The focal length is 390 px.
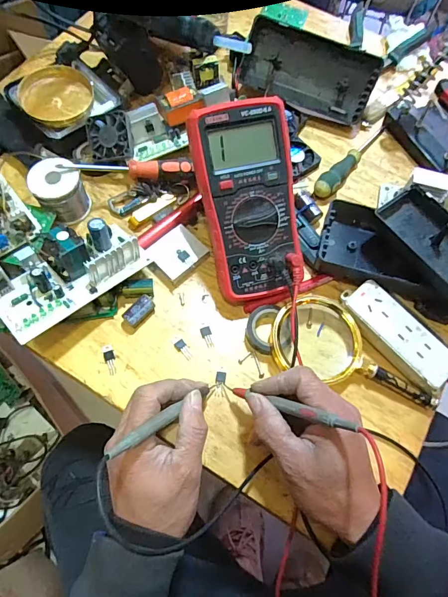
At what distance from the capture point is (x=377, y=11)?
3.396ft

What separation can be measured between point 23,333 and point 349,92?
47.9 cm

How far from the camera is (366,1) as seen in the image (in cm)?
101.8

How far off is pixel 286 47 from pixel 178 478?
0.52 metres

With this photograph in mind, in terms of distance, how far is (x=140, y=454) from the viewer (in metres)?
0.29

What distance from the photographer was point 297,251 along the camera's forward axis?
39.1cm

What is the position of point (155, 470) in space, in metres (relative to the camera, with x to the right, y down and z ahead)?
(-0.052, 0.129, 0.294)

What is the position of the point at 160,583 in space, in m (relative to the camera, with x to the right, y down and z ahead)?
(-0.047, 0.212, 0.291)

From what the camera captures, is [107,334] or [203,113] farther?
[107,334]

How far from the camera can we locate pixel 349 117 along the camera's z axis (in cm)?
51.6

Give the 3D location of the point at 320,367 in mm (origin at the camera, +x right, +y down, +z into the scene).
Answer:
(98, 70, 395)

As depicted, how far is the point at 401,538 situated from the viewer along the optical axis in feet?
0.96

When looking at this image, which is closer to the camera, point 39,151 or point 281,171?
point 281,171

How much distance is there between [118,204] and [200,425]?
0.918 ft

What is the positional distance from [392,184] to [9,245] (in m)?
0.44

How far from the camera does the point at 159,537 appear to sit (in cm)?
29.6

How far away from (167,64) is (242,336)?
397 mm

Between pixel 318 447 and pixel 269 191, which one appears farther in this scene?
pixel 269 191

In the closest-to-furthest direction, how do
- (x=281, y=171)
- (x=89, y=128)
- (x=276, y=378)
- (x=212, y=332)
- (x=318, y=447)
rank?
(x=318, y=447) → (x=276, y=378) → (x=281, y=171) → (x=212, y=332) → (x=89, y=128)

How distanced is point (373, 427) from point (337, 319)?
4.36 inches

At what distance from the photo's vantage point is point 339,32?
599 mm

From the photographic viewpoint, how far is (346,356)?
1.313 feet

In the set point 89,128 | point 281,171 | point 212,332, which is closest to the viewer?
point 281,171
